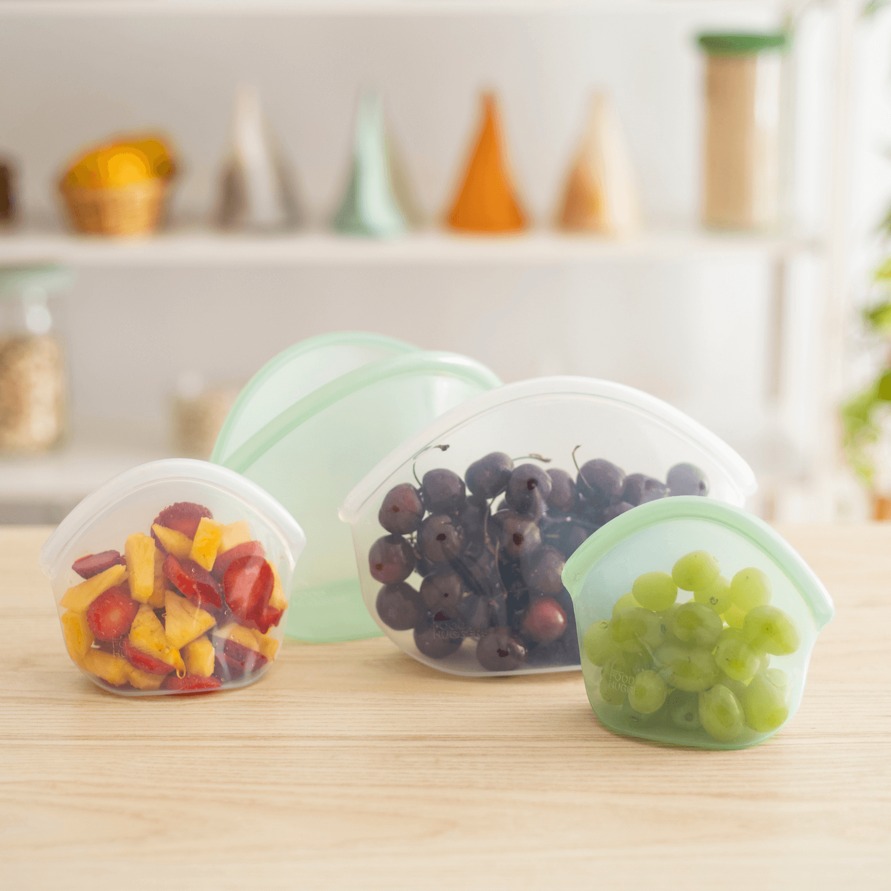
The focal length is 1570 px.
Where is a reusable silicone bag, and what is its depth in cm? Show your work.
Position in the image: (522, 544)
Endpoints: (369, 609), (675, 409)
Apparent size = √((675 − 369)² + (609 − 409)²) = 366 px
True size ≈ 20.1 cm
Distance = focal length × true size / apparent size = 1570 × 20.1 / 366 = 86.2 cm
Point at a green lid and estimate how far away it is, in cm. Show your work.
Position in the image: (741, 43)
Endpoints: (698, 43), (787, 41)
Apparent size = √((787 − 698)² + (43 − 41)²) = 89 px
True size ≈ 9.0 cm
Distance = focal length × true size / apparent size = 1570 × 9.0 / 89 = 158.8 cm
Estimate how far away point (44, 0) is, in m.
1.602
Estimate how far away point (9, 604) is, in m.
0.961
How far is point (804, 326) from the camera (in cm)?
193.5
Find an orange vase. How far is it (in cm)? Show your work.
Position in the image: (487, 183)
Endpoints: (486, 231), (489, 92)
Apparent size = √((489 − 486)² + (231 − 92)²) = 139 px
True size ≈ 15.0 cm
Distance = focal length × true size / apparent size = 1570 × 15.0 / 139 = 169.4 cm
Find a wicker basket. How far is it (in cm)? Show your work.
Position in the image: (117, 207)
Endpoints: (68, 209), (163, 205)
Apparent size = √((163 − 68)² + (209 − 205)²) = 95 px
True size ≈ 9.9 cm
Distance = focal length × true size / apparent size = 1570 × 9.9 / 95 = 163.6 cm
